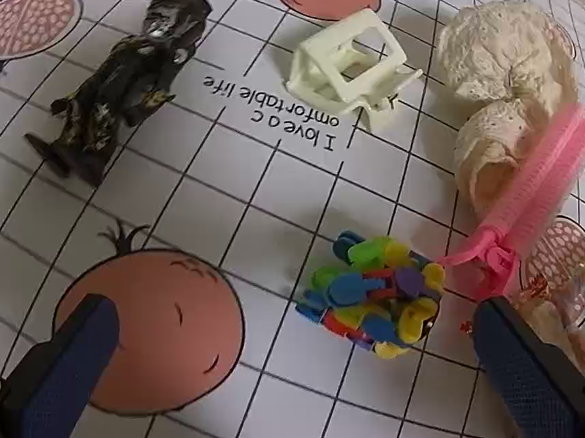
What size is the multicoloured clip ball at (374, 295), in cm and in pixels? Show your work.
Physical size ≈ 3.8 cm
Endpoints: (349, 340), (404, 243)
Size in pixels = sqrt((404 - 349)^2 + (340 - 243)^2) = 112 px
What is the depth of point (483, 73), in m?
0.188
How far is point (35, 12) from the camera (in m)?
0.193
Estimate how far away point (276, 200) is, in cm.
17.3
